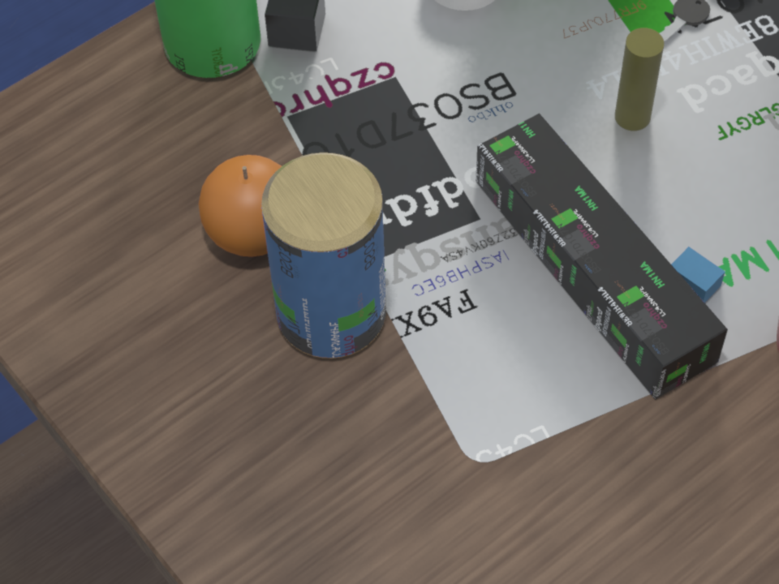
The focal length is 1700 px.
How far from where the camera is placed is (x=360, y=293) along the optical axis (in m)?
0.961

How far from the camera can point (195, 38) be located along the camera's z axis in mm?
1092

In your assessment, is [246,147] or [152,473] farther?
[246,147]

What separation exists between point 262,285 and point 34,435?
1.045 metres

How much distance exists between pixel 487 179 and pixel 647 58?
12.3cm

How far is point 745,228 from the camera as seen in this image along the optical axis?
1.060 metres

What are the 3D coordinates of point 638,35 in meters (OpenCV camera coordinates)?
(0.153, -0.158, 1.050)

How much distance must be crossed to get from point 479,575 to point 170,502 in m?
0.179

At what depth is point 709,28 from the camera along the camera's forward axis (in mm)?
1147

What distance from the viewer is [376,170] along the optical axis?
108.8cm

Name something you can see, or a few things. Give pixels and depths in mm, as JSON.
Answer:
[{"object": "block", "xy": [294, 23], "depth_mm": 1121}, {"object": "key", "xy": [686, 15], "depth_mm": 1150}]

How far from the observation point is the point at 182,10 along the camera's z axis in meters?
1.072

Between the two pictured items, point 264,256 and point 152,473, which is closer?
point 152,473

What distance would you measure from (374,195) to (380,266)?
0.179 ft

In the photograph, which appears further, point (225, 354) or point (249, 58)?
point (249, 58)

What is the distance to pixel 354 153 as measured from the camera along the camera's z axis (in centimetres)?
109.6

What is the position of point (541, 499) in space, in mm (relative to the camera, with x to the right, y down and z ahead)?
(86, 117, 963)

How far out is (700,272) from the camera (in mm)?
1024
